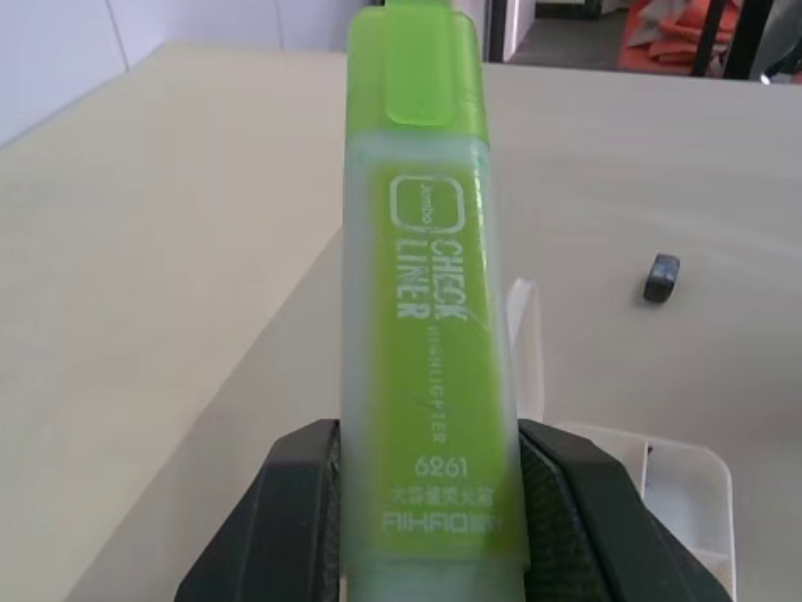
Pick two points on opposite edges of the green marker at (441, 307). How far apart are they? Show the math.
Physical size: about 2.3 cm
Edge pixels: (345, 307), (502, 307)
Apparent size = 502 - 345 = 157 px
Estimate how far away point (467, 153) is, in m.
0.108
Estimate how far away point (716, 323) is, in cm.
39.8
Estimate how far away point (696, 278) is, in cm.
43.3
